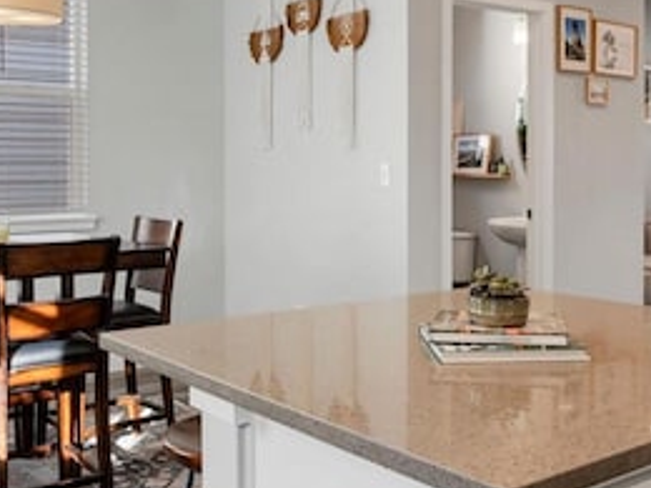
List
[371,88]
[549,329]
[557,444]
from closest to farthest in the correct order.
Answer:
[557,444], [549,329], [371,88]

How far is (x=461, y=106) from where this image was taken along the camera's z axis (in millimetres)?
6857

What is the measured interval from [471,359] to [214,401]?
0.43 metres

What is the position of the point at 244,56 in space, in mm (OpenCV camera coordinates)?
(-492, -1151, 5467)

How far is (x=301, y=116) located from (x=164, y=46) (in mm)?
1066

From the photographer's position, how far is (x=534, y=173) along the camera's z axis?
195 inches

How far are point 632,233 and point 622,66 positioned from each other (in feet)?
3.33

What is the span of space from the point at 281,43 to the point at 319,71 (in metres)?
0.40

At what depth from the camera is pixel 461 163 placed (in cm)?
677

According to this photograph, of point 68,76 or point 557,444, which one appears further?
point 68,76

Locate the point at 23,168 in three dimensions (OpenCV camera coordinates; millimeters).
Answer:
(-1640, -423, 5017)

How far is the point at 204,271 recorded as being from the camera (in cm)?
567

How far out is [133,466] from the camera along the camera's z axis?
371 centimetres

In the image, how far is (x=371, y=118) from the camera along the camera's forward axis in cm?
449

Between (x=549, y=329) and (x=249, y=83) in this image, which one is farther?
(x=249, y=83)

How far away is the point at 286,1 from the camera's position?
5067 mm

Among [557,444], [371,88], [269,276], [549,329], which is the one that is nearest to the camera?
[557,444]

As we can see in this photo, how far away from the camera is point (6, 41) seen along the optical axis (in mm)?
4893

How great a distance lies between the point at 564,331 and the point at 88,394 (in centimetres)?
338

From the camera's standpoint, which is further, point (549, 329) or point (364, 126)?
point (364, 126)

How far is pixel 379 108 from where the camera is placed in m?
4.44

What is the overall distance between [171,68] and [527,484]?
4830 millimetres

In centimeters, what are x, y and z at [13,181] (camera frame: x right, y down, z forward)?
(-168, -35, 500)
